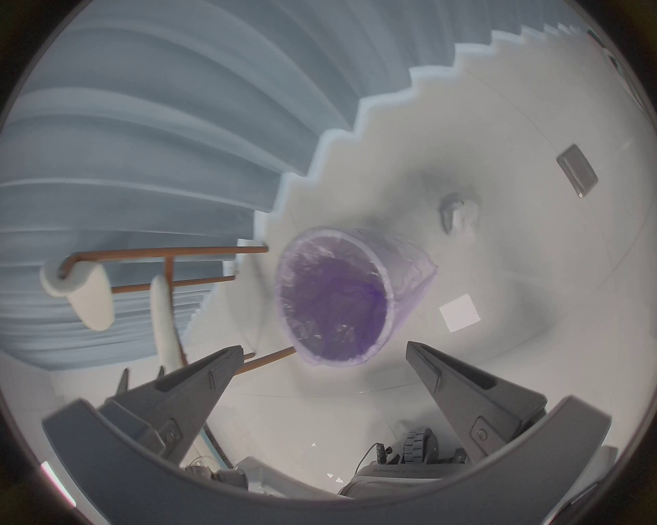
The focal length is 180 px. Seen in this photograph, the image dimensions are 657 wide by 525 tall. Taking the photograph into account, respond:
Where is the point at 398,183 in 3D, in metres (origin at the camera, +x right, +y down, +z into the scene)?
(0.189, -0.213, 0.432)

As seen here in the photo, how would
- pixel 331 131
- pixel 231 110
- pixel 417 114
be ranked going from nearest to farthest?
1. pixel 231 110
2. pixel 417 114
3. pixel 331 131

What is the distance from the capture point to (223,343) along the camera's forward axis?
1036 mm

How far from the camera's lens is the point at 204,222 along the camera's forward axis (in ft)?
1.815

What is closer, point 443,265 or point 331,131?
point 443,265

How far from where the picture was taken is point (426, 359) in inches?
2.96

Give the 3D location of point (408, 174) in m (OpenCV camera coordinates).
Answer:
(0.214, -0.233, 0.414)

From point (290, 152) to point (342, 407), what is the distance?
2.891ft

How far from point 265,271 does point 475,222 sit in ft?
2.433

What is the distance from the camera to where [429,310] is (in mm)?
400

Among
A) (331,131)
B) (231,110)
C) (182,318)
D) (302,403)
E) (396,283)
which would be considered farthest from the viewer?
(182,318)

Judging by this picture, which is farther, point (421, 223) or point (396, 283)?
point (421, 223)

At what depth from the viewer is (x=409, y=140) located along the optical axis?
15.73 inches

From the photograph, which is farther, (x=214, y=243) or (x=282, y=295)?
(x=214, y=243)

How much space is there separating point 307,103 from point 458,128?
0.399 meters

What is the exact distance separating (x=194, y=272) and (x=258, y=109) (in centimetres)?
77.4

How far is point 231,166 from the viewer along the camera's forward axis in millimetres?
463

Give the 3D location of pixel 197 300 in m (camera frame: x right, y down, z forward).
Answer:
(-0.954, 0.270, 1.117)

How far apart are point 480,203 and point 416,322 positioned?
33.3 centimetres

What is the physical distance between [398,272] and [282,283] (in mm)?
207

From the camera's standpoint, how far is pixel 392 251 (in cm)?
26.0

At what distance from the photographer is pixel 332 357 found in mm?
276

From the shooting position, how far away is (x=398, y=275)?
0.241 m
